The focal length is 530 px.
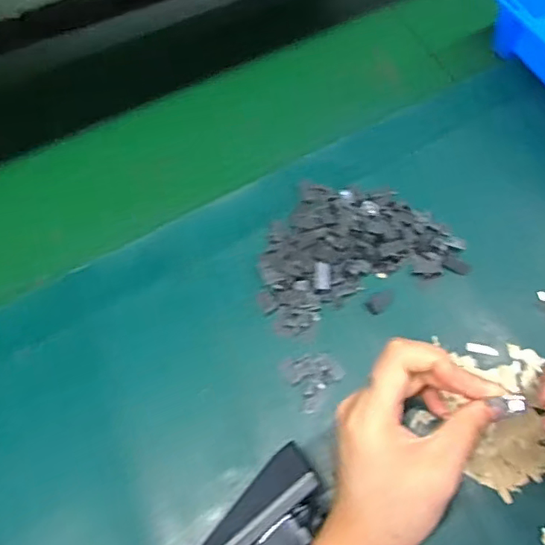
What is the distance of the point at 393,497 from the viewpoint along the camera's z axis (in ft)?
0.990

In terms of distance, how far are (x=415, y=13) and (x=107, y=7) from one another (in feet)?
1.344

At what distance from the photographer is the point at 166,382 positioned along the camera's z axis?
428mm

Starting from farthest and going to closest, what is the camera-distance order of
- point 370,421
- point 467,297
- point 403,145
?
point 403,145, point 467,297, point 370,421

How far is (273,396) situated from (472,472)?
0.146 metres

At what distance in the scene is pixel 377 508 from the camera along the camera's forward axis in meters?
0.304

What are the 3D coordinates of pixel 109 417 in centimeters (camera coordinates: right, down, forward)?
(-10.4, 9.4, 43.0)

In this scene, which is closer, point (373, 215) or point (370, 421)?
point (370, 421)

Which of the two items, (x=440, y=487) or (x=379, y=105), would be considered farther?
(x=379, y=105)

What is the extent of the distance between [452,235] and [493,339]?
86mm

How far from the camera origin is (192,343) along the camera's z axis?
431 mm

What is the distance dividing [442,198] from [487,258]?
6.3cm

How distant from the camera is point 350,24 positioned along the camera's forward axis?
52.2 centimetres

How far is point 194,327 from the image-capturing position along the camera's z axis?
433 millimetres

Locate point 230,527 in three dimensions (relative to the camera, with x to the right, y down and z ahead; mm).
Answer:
(-17, 133, 333)

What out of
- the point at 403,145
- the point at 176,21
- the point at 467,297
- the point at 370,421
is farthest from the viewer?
the point at 176,21

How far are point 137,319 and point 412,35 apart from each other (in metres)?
0.367

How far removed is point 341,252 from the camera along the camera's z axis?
422 millimetres

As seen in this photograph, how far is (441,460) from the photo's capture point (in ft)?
1.007

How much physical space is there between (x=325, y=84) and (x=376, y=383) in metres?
0.326

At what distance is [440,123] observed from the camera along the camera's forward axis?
0.467 meters

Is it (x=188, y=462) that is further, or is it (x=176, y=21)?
(x=176, y=21)

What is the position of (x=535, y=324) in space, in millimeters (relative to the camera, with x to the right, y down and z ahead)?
(203, 42, 391)
